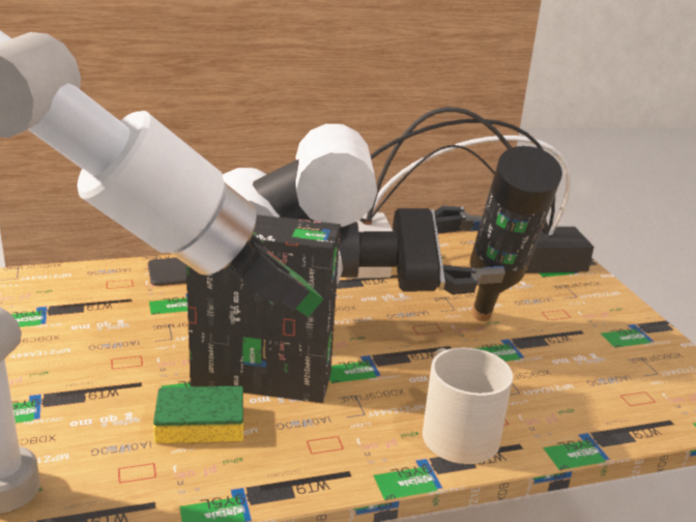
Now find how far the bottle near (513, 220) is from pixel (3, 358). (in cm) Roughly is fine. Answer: 58 centimetres
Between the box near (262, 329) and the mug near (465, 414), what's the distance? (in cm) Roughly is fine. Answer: 25 centimetres
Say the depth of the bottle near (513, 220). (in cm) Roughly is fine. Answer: 96 centimetres
